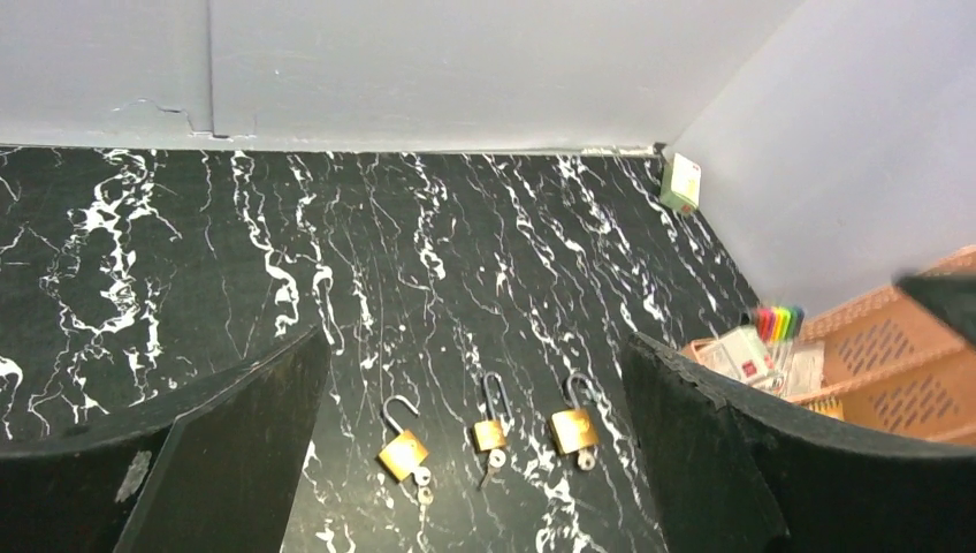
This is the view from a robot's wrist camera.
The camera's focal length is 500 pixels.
If a tool sits on the left side of the brass padlock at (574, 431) in the camera's view and pushes it sideways, will the brass padlock move away from the gripper? -> Yes
Annotating this image, I draw a line starting at the gripper and ending at the brass padlock. Does it head left or right? -> Right
